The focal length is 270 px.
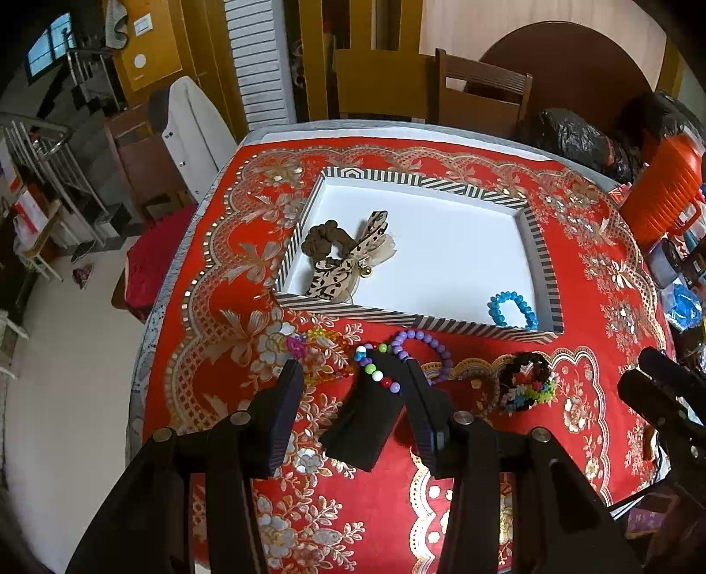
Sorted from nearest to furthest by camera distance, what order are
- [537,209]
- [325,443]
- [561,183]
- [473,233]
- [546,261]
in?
1. [325,443]
2. [546,261]
3. [473,233]
4. [537,209]
5. [561,183]

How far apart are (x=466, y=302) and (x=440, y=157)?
0.325 meters

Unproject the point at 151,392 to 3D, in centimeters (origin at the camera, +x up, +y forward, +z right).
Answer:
(-11.5, 24.4, -24.4)

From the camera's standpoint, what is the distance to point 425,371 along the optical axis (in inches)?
10.42

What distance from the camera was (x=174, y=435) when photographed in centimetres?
6.3

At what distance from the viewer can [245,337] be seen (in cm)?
28.4

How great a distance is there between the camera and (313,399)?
0.824 ft

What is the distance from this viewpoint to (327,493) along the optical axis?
0.204 metres

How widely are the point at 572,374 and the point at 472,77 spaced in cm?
95.8

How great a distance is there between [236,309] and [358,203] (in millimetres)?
226

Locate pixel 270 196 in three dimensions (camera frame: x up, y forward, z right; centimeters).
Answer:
(16.0, 40.2, -13.4)

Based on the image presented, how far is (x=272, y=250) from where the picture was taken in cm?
34.4

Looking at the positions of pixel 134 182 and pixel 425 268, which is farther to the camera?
pixel 134 182

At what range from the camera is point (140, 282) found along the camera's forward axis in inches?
28.13

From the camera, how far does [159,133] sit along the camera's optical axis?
2.043 ft

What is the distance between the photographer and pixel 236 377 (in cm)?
26.0

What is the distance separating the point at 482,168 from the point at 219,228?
493mm

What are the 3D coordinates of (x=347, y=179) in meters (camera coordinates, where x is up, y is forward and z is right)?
(0.181, 0.392, -0.010)

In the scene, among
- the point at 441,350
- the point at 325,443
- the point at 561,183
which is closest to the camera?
the point at 325,443

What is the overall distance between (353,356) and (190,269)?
0.839ft

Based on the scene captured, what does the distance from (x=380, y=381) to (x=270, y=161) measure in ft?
1.450

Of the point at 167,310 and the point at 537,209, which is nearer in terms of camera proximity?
the point at 167,310

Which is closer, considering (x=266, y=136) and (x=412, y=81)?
(x=266, y=136)
